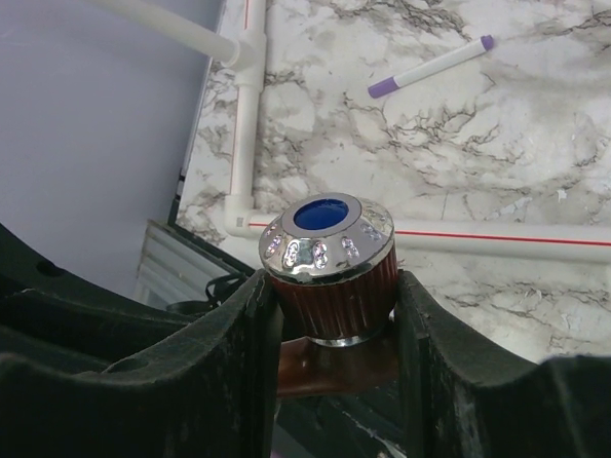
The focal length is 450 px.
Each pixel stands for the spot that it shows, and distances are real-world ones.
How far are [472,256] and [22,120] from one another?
0.518m

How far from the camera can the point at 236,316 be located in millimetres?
103

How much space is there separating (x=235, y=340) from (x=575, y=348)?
305mm

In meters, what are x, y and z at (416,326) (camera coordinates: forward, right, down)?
(0.095, 0.024, 0.021)

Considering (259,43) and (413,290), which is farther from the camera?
(259,43)

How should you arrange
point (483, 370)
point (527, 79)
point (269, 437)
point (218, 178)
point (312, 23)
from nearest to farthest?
point (483, 370), point (269, 437), point (527, 79), point (312, 23), point (218, 178)

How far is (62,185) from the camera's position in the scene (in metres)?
0.595

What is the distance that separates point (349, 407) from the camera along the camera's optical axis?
43.5 centimetres

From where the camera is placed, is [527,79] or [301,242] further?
[527,79]

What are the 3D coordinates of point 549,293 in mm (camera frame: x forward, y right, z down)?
(316, 184, 49)

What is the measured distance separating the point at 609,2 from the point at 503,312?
243 millimetres

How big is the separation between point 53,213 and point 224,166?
0.730 ft

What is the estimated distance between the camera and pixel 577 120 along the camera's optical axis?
0.307m

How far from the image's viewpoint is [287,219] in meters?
0.126

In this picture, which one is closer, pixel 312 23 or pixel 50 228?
pixel 312 23

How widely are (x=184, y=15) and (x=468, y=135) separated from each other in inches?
17.92

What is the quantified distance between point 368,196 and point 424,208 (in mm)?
63

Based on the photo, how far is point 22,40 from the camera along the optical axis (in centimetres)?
51.7

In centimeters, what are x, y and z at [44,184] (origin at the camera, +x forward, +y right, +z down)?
(58.0, -31.8, -5.5)

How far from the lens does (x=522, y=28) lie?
33.6cm

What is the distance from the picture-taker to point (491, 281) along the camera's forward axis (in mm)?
347

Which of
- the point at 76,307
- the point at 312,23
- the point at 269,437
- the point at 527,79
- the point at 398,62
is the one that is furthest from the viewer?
the point at 312,23

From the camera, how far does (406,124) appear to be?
1.333 ft
